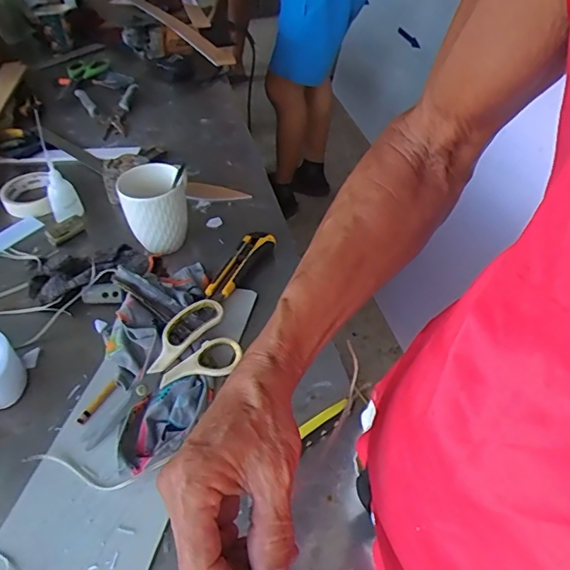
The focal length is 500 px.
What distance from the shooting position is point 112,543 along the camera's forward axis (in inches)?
16.44

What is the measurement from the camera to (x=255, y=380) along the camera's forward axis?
300 mm

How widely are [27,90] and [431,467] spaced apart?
1156 millimetres

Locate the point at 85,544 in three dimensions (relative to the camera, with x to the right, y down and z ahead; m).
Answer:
(-0.168, 0.219, 0.419)

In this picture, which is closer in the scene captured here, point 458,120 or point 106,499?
point 458,120

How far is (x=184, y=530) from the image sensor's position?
0.252 metres

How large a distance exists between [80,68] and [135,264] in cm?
72.4

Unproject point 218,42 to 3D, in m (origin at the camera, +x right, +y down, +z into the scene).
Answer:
(-0.171, -0.620, 1.275)

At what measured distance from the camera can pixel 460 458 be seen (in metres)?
0.239

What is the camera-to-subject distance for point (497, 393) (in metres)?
0.237

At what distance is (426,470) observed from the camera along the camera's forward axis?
0.840 ft

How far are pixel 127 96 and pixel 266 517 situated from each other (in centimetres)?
95.5

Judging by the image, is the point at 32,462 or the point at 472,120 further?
the point at 32,462

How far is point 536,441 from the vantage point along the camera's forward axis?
0.723 ft

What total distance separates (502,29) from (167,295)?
42.1cm

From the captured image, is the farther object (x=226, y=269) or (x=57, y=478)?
(x=226, y=269)

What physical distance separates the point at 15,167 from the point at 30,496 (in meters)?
0.593

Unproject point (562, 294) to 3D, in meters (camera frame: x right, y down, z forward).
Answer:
(0.115, 0.004, 0.206)

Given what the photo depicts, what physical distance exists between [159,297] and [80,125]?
0.532 metres

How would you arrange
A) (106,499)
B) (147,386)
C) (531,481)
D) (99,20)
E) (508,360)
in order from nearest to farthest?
(531,481), (508,360), (106,499), (147,386), (99,20)

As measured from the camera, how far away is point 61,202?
2.324 feet

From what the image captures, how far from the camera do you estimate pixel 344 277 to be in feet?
1.161

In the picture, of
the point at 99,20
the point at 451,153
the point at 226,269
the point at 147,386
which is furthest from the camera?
the point at 99,20
